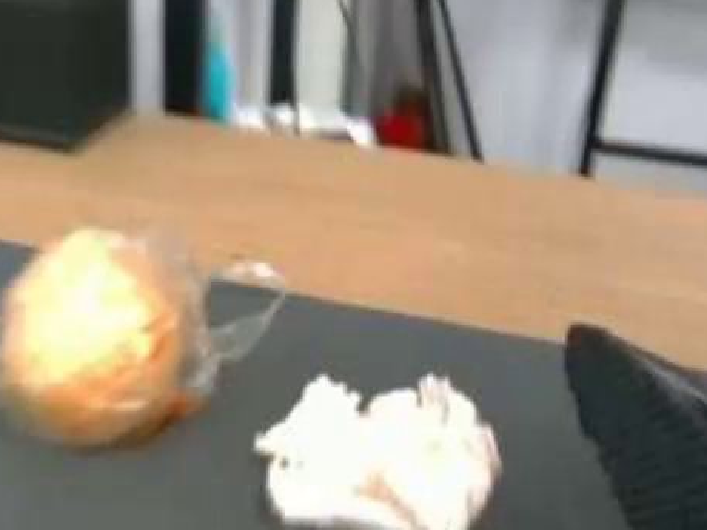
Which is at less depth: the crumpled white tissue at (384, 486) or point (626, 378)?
point (626, 378)
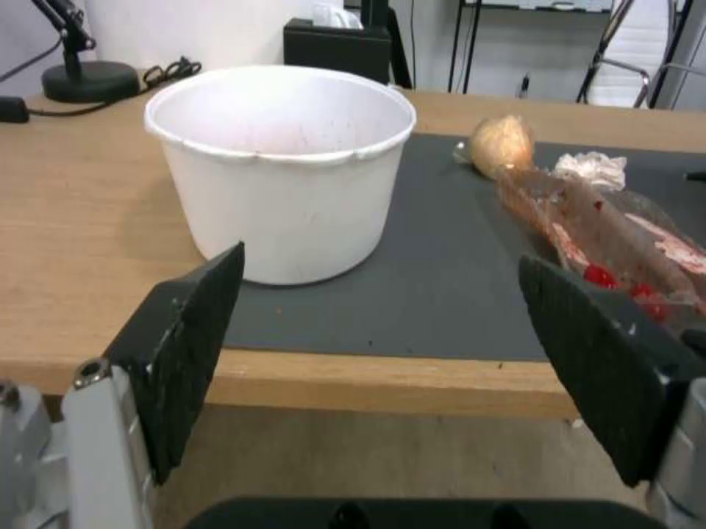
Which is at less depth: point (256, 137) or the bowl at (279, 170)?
bowl at (279, 170)
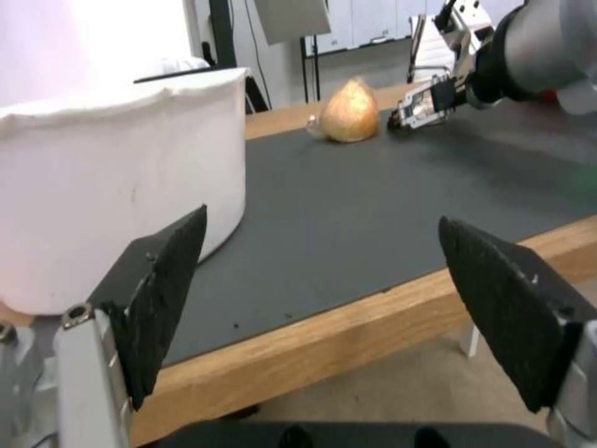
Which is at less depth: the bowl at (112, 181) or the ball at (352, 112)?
bowl
